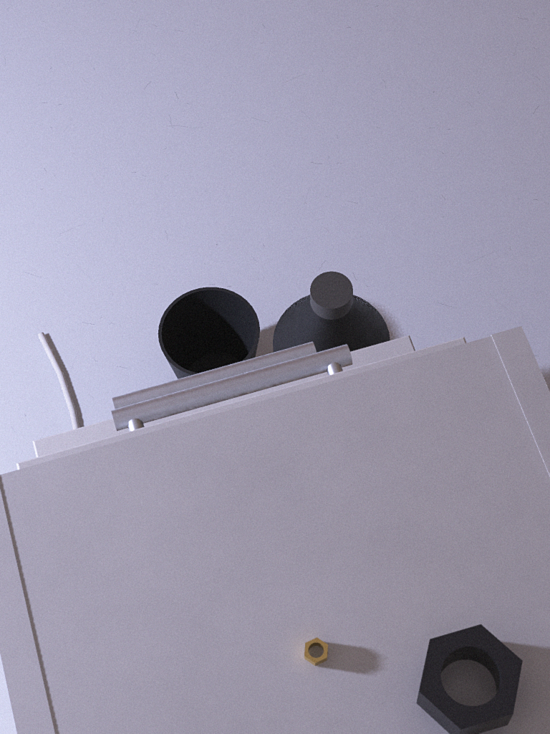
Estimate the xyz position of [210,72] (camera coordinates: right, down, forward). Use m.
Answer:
(-0.067, -0.304, 1.479)

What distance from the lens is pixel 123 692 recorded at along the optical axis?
1.979 ft

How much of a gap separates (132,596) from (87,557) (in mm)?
27

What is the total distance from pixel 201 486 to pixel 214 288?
0.62 meters

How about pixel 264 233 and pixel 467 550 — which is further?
pixel 264 233

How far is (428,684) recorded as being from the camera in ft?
1.90

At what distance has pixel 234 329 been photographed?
4.228 feet

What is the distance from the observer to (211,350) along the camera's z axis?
132.5cm

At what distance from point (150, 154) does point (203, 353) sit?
0.24 metres

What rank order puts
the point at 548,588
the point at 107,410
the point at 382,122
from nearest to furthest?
the point at 548,588, the point at 107,410, the point at 382,122

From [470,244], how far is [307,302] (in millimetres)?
387

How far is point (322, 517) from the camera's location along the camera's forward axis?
2.085 feet

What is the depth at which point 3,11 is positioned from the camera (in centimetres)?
152.4

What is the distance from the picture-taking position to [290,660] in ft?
1.99

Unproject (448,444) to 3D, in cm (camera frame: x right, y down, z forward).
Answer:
(7.9, 3.5, 64.9)

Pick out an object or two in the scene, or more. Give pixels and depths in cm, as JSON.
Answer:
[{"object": "nut", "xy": [316, 643], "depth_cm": 60.6}]

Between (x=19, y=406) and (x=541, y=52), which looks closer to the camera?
(x=19, y=406)

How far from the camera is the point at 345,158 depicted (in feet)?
4.67
